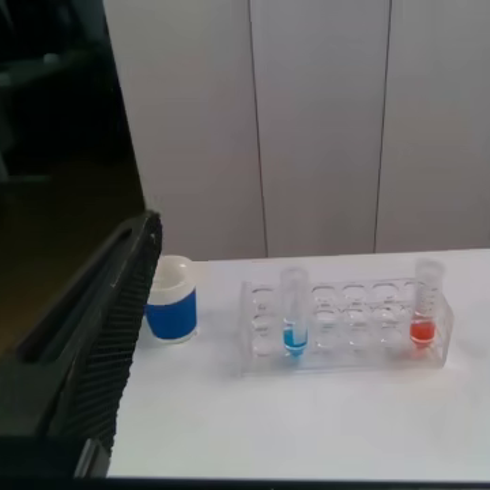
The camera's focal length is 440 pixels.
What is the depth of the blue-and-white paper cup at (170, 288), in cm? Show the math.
Real size: about 10.6 cm
Edge pixels: (170, 256), (170, 340)
Apparent size = 340 - 256 = 84 px
Distance = focal length * real size / apparent size = 440 * 10.6 / 84 = 55.5 cm
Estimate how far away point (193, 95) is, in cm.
124.7
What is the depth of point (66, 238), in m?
2.394
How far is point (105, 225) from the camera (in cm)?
251.6
